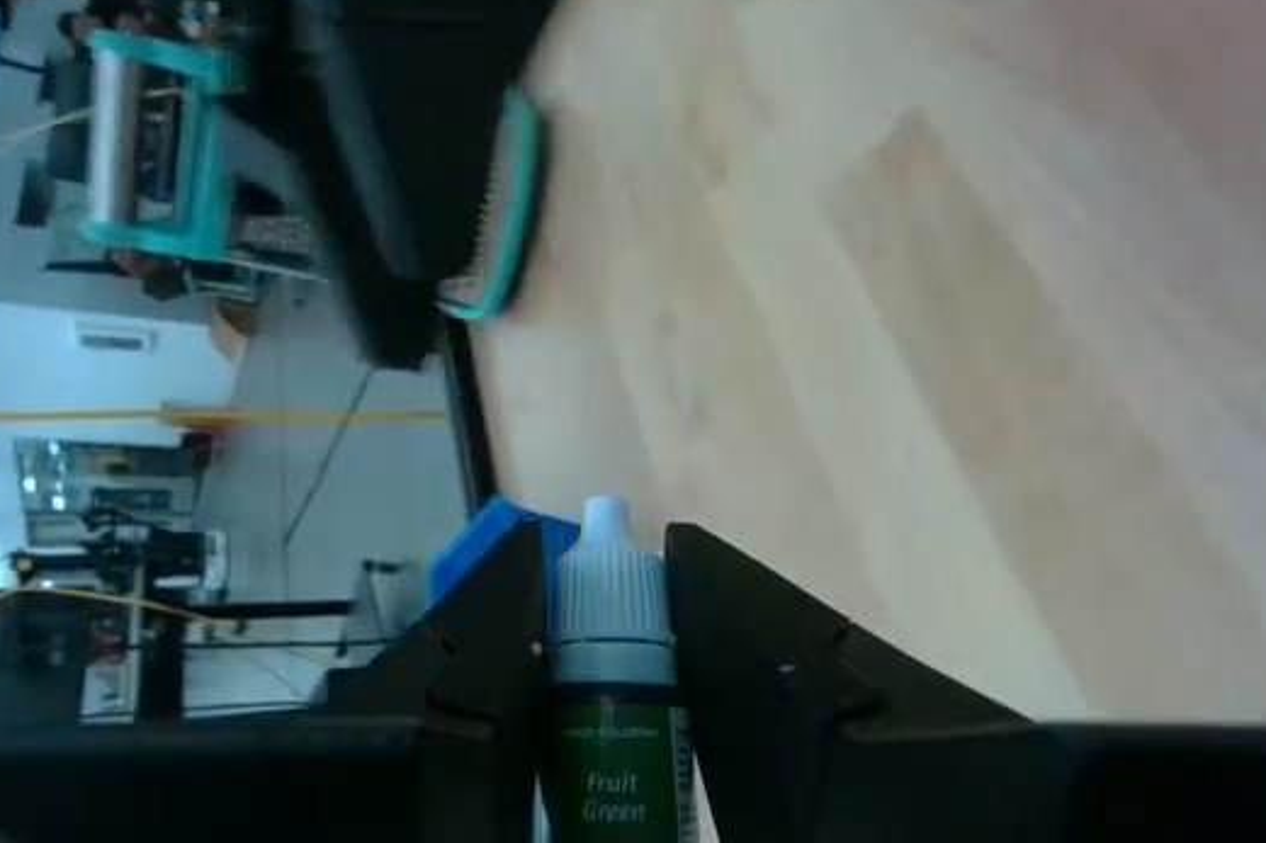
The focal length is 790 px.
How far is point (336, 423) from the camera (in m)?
4.129
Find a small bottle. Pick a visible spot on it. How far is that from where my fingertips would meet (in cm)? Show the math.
Where the fingertips would meet: pixel (601, 551), depth ≈ 11.0 cm
Small bottle: pixel (615, 766), depth ≈ 8.7 cm
Forward = object depth − fingertip depth = 8.7 − 11.0 = -2.3 cm
Right of the fingertips ≈ 0.0 cm
Down from the fingertips ≈ 2.0 cm
Distance = √(forward² + right² + down²) = √((-2.3)² + 0.0² + 2.0²) = 3.0 cm
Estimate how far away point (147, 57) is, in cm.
41.4
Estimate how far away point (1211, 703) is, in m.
0.186
